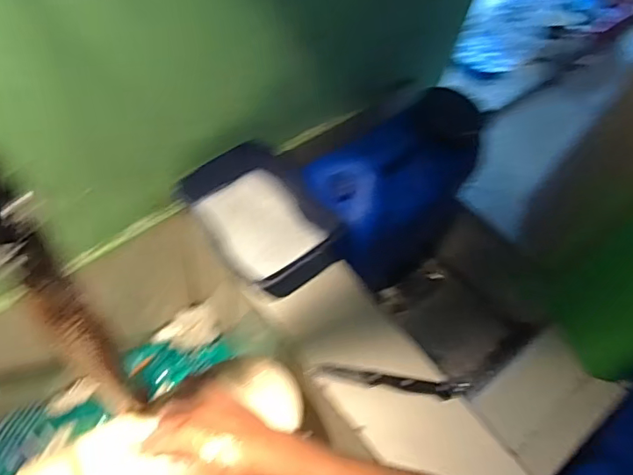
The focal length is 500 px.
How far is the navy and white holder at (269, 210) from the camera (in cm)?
71.5
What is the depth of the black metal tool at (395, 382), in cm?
63.3
